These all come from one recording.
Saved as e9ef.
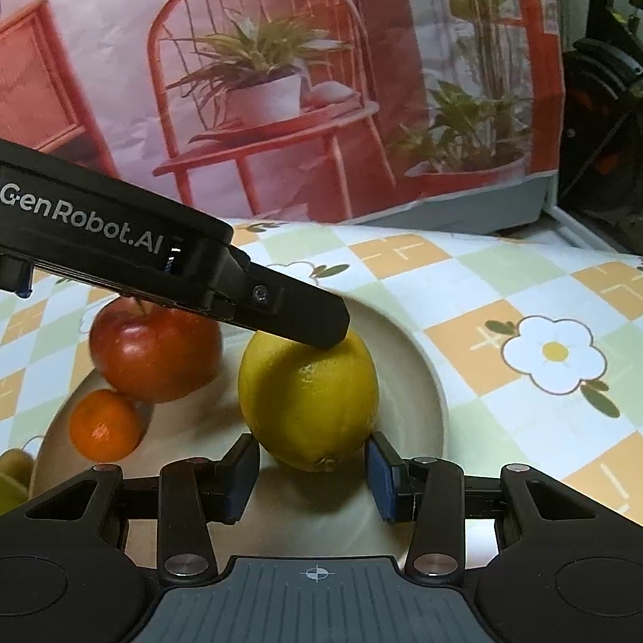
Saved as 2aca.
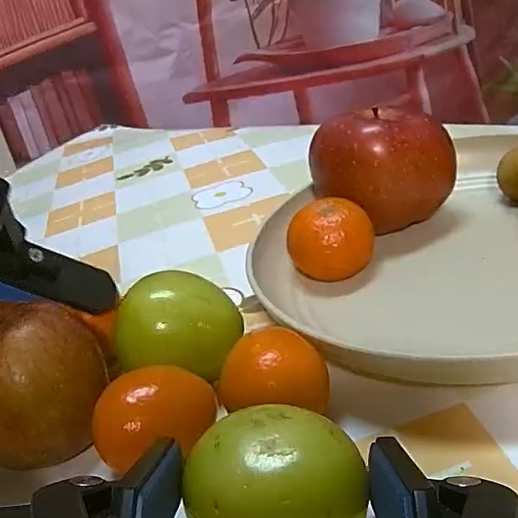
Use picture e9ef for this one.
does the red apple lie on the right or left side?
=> Left.
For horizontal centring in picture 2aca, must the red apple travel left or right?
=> Left.
